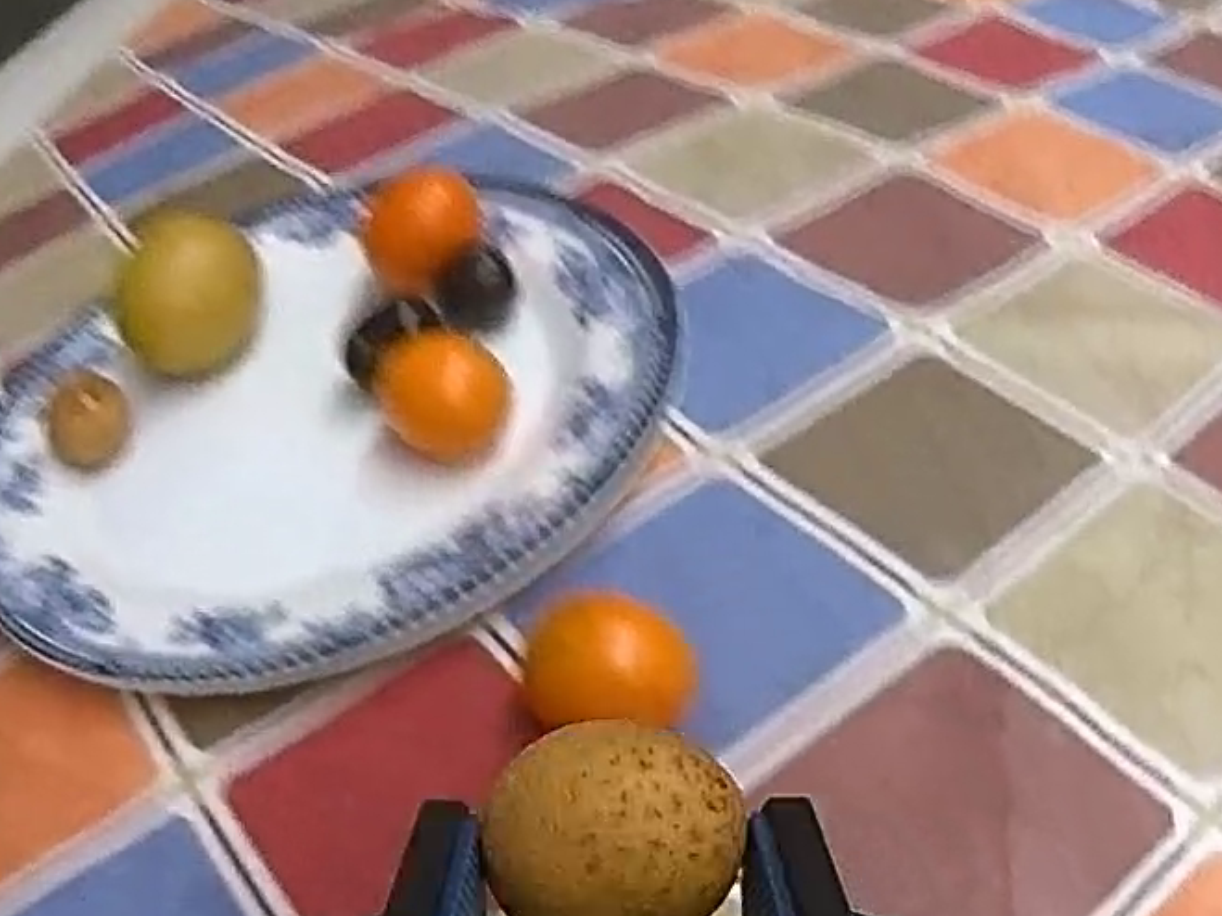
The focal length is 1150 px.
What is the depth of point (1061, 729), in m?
0.218
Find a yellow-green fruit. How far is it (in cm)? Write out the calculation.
Position in the image: (611, 835)
Endpoints: (483, 839), (742, 839)
Apparent size = 742 - 483 = 259 px
Real size ~ 2.6 cm
Depth = focal length * real size / apparent size = 1150 * 2.6 / 259 = 11.5 cm
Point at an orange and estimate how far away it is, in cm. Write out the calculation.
Position in the image: (599, 659)
Endpoints: (525, 659), (694, 659)
Apparent size = 694 - 525 = 169 px
Real size ~ 3.3 cm
Depth = focal length * real size / apparent size = 1150 * 3.3 / 169 = 22.5 cm
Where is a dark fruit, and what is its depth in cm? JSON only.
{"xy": [477, 282], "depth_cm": 32.2}
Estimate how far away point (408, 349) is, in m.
0.287
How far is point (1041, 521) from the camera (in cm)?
25.8
